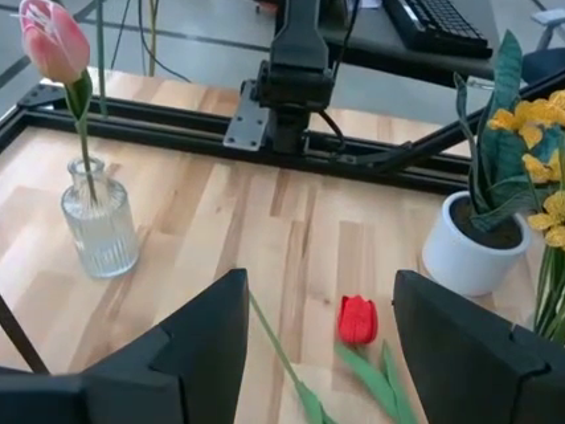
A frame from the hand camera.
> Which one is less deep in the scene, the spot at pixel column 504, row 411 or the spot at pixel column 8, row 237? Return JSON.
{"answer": "spot at pixel column 504, row 411"}
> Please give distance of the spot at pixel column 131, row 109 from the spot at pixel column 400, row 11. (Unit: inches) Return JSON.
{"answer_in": 20.4}
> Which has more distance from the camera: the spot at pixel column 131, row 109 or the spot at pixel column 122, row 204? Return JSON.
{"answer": "spot at pixel column 131, row 109"}
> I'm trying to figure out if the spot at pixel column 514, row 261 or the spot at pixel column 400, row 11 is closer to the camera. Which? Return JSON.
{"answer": "spot at pixel column 514, row 261"}
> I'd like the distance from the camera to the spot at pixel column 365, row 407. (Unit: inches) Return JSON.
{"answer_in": 15.2}
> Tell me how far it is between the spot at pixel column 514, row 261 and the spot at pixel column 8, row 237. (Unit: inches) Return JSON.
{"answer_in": 21.5}
